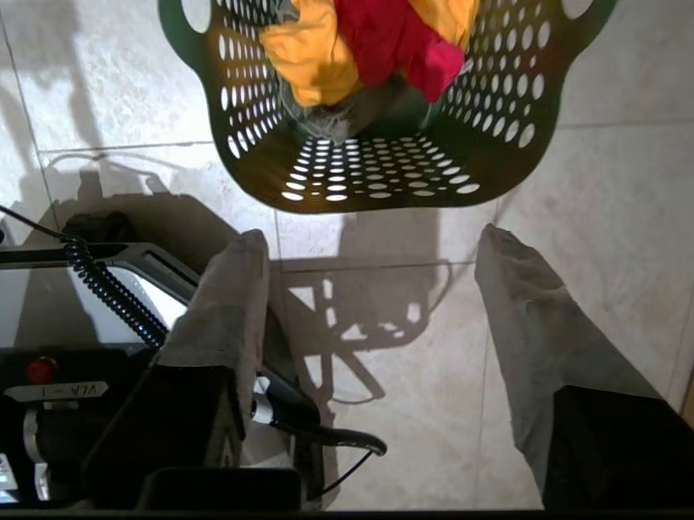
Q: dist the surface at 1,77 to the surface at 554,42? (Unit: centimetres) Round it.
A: Around 69 cm, point to point.
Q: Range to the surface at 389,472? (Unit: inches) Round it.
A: 36 in.
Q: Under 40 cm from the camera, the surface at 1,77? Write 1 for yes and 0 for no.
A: 0
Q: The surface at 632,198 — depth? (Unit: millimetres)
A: Looks like 727 mm.
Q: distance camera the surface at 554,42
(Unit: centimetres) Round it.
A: That's 37 cm.
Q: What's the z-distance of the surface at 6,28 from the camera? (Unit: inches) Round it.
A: The camera is 24 in from the surface at 6,28.
